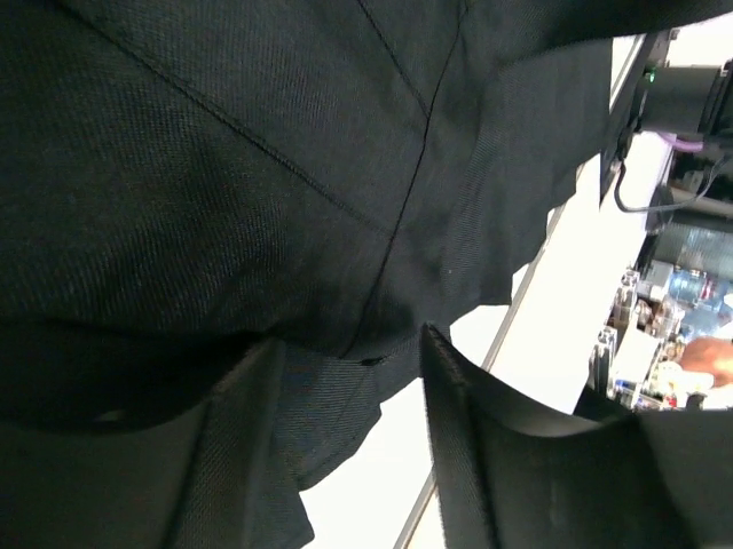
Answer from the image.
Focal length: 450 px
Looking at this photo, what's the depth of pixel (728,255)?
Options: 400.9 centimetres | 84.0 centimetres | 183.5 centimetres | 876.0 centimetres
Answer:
400.9 centimetres
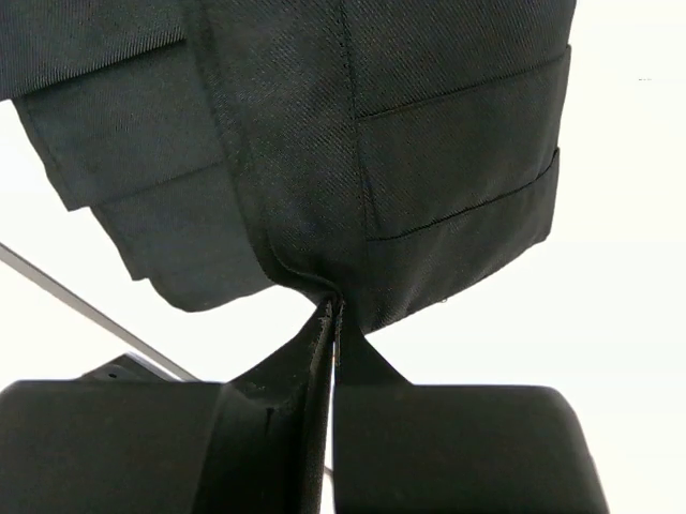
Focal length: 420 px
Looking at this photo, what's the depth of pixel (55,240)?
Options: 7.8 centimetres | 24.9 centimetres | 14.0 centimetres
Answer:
24.9 centimetres
